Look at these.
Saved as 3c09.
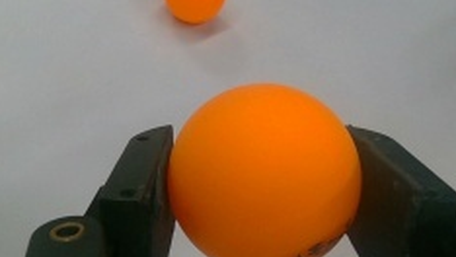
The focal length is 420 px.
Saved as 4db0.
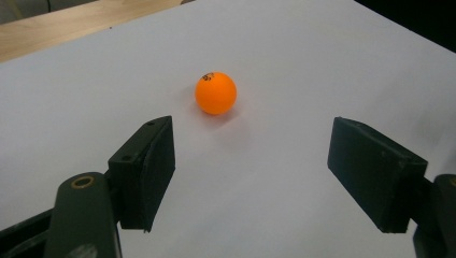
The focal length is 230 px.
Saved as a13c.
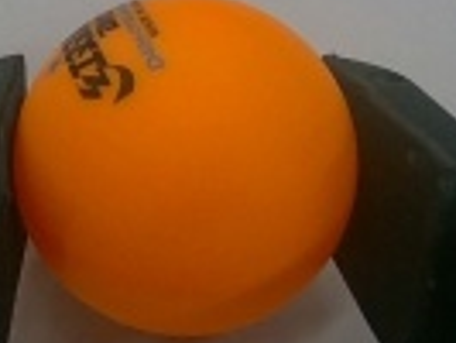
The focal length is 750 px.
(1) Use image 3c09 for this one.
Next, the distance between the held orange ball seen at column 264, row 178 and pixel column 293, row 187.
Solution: 0.6 cm
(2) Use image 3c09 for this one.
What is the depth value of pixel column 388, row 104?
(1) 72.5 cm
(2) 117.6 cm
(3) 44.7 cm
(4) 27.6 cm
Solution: (4)
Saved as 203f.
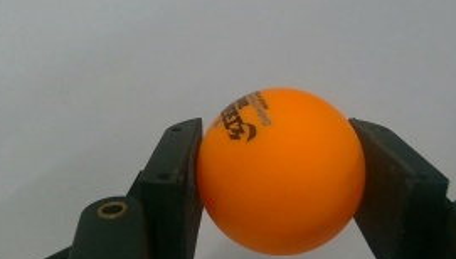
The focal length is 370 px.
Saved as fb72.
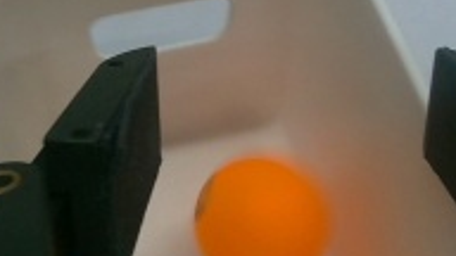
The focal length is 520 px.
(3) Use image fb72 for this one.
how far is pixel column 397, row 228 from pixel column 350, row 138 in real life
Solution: 3.0 cm
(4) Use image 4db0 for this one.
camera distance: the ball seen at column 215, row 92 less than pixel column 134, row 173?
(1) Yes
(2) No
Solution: (2)
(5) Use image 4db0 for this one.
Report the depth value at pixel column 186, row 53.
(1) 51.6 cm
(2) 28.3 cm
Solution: (2)
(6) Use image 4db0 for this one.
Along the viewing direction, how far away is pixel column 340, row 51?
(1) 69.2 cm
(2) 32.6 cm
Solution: (2)
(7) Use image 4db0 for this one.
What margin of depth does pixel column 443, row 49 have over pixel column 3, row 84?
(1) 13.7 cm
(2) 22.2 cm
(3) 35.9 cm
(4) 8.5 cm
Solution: (1)
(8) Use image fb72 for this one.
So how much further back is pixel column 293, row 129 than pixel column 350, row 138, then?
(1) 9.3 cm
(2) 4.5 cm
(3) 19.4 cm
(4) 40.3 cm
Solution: (2)
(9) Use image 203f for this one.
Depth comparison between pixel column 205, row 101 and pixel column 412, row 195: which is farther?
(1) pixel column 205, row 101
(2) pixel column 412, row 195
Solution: (1)
